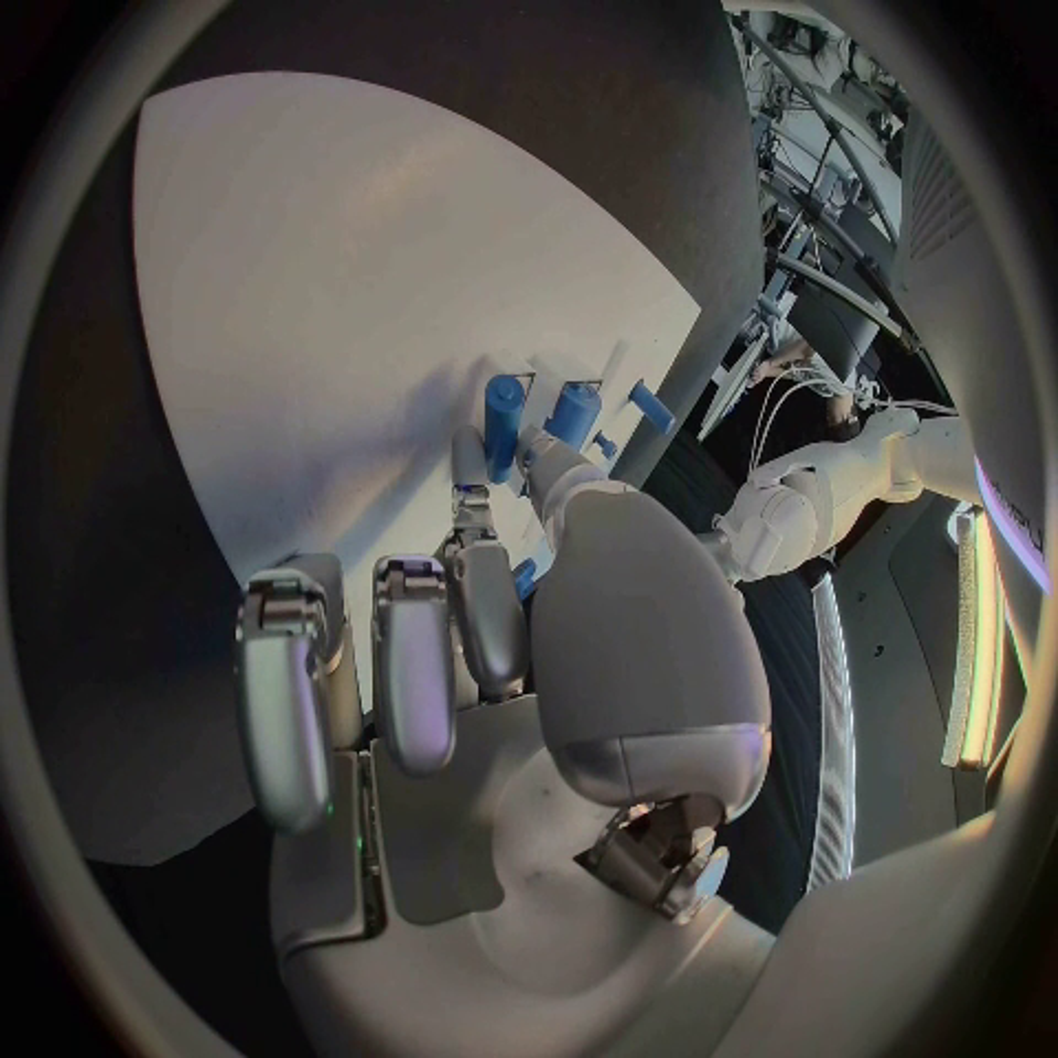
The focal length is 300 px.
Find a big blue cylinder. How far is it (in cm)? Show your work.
Location: (574, 413)
Opposite edges: (555, 404), (593, 422)
Size in the image = sqrt((593 - 555)**2 + (422 - 404)**2) = 42 px
Real size ~ 2.1 cm
Depth = focal length * real size / size in the image = 300 * 2.1 / 42 = 15.0 cm
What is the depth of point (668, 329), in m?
0.228
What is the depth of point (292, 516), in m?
0.092
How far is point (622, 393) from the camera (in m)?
0.234
